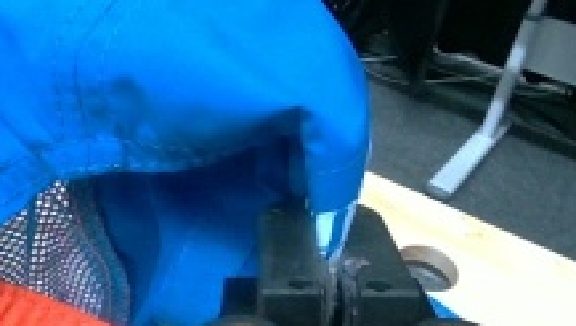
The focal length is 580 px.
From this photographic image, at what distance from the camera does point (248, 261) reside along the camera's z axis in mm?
129

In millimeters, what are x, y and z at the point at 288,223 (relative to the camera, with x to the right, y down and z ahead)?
(0, 11, 100)

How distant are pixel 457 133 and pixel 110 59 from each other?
181.5cm

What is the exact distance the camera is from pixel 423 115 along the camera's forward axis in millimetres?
1891

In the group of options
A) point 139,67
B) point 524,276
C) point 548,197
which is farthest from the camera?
point 548,197

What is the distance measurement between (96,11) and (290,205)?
1.95 inches

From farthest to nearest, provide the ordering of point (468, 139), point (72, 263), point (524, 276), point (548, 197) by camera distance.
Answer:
point (468, 139) > point (548, 197) > point (524, 276) > point (72, 263)

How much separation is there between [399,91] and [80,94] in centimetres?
196.8

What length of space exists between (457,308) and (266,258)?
361mm

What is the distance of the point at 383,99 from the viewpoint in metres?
1.950

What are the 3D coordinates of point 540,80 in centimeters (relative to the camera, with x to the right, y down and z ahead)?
(84.9, -27.3, 203.3)

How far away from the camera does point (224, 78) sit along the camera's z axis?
9.3 centimetres

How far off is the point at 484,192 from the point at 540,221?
15.7 centimetres

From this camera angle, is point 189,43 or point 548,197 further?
point 548,197

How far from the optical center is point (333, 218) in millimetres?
99

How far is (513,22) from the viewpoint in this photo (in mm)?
1952

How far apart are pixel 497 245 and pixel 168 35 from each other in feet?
1.434

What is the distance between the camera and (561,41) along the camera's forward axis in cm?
156.5

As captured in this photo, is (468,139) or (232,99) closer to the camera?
(232,99)

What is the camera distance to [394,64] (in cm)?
216.0

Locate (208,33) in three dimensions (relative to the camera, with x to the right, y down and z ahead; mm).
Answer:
(-13, -21, 95)

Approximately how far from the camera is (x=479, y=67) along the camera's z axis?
210.0 cm

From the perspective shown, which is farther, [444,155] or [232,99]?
[444,155]
